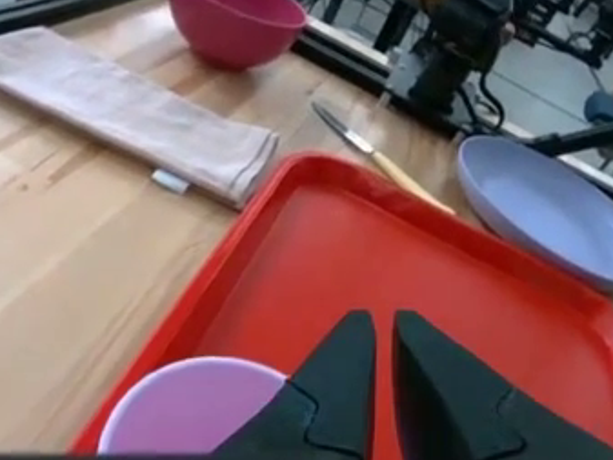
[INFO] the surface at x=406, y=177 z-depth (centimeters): 59.3
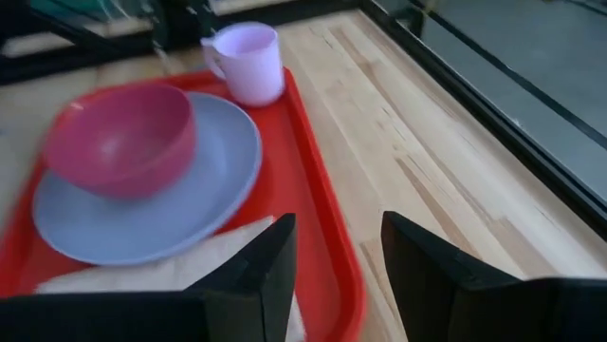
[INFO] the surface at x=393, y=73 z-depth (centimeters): 50.7
